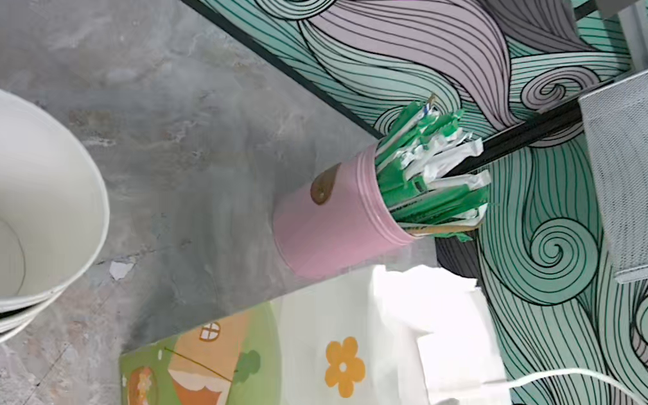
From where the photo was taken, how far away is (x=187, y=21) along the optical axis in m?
0.54

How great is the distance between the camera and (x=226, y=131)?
0.52 m

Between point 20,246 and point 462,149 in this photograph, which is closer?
point 20,246

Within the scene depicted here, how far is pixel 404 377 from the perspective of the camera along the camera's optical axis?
17.9 cm

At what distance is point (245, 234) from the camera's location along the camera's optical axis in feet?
1.60

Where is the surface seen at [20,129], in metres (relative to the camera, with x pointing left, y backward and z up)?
(0.134, -0.208, 0.028)

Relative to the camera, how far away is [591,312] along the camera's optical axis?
0.65 m

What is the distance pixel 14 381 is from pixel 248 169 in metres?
0.30

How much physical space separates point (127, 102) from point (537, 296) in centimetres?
67.0

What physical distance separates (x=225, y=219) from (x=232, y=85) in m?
0.17

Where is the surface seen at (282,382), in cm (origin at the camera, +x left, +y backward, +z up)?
(2.1, -21.4, -8.8)

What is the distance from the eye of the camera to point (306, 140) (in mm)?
625

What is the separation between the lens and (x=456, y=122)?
0.45 m

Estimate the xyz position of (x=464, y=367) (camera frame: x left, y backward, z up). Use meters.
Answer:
(-0.092, -0.265, -0.101)

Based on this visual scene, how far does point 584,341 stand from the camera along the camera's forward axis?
64.9 cm

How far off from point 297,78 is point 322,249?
1.017 feet

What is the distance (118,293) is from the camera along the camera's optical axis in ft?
1.21

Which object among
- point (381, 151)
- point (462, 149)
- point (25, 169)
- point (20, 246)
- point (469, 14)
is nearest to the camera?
point (25, 169)

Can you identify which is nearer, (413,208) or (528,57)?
(413,208)

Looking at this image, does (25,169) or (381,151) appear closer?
(25,169)

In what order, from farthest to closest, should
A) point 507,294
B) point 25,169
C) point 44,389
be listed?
1. point 507,294
2. point 44,389
3. point 25,169

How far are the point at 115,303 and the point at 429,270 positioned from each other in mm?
273

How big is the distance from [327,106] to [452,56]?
0.20 m
